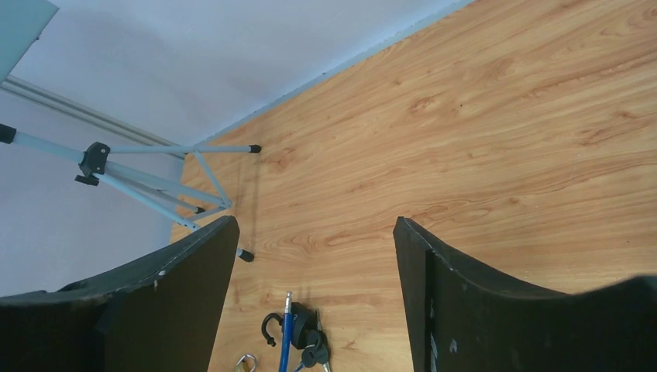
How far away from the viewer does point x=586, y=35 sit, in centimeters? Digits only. 40.2
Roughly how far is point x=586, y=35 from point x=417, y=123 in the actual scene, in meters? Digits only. 0.227
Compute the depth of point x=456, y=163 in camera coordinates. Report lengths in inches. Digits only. 18.0
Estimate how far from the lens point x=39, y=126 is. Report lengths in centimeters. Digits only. 78.4
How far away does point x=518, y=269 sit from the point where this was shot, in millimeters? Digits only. 371
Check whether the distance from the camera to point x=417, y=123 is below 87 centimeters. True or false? true
